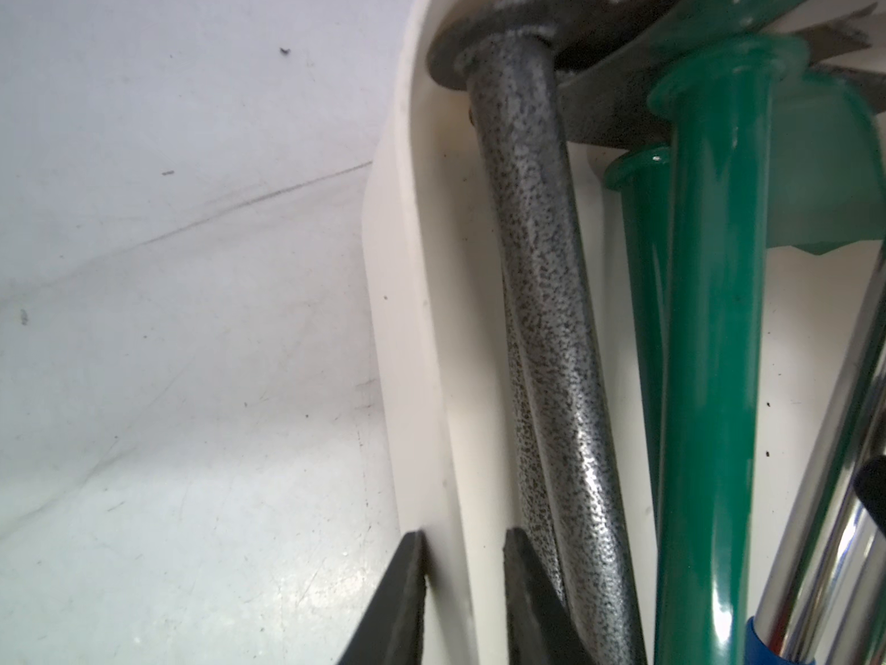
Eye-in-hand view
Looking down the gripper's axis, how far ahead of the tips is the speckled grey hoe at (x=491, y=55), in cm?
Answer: 4.3
